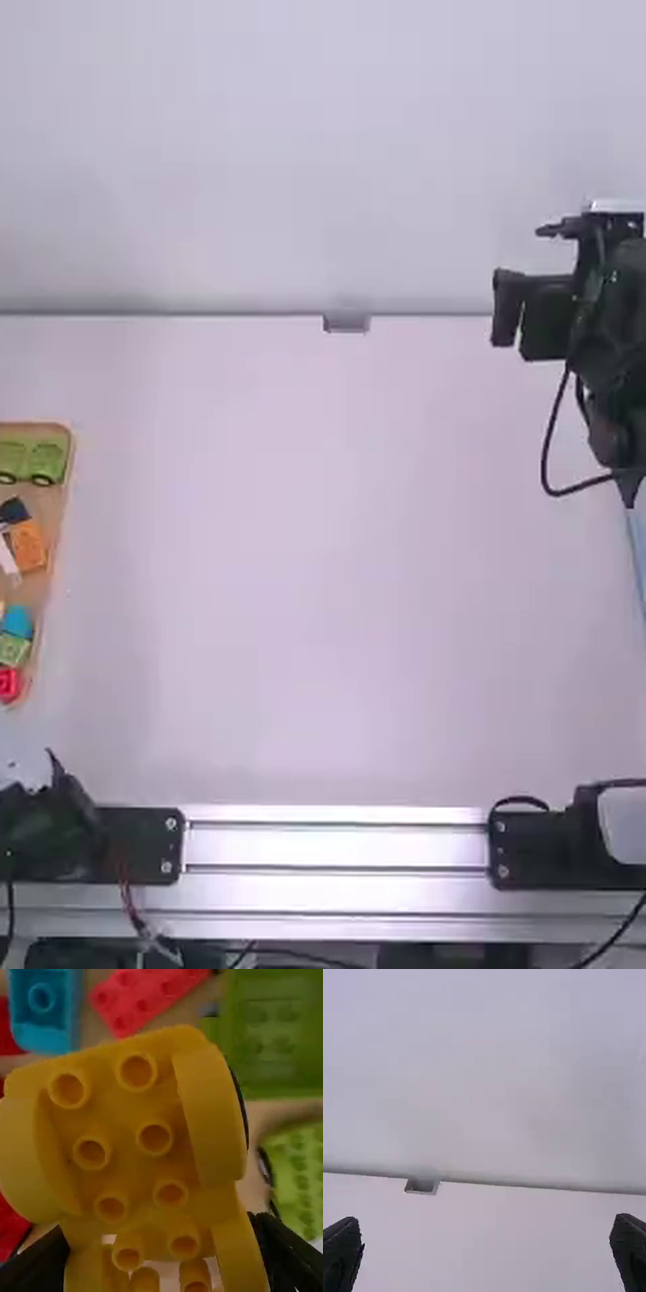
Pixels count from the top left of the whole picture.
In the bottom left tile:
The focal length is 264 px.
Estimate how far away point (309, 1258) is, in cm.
6.2
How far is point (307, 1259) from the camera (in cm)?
6.1
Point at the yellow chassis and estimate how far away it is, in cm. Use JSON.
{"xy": [128, 1113], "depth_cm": 6.4}
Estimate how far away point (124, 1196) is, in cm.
6.8
